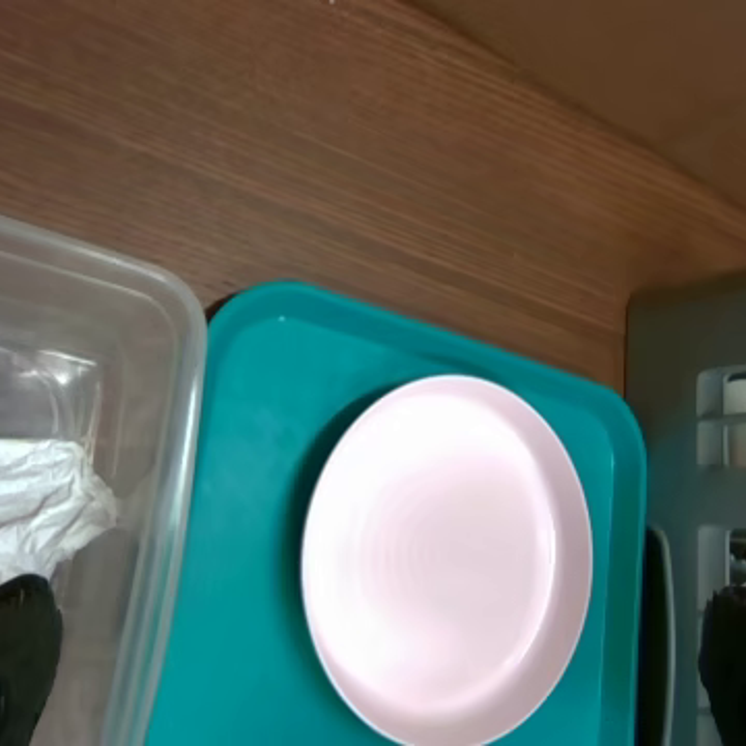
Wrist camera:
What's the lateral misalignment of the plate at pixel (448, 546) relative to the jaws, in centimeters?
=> My estimate is 3.6 cm to the right.
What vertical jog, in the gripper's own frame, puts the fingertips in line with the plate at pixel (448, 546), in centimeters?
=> Move the gripper 17.2 cm down.
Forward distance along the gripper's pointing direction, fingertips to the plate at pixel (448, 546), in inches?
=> Still 8.6 in.
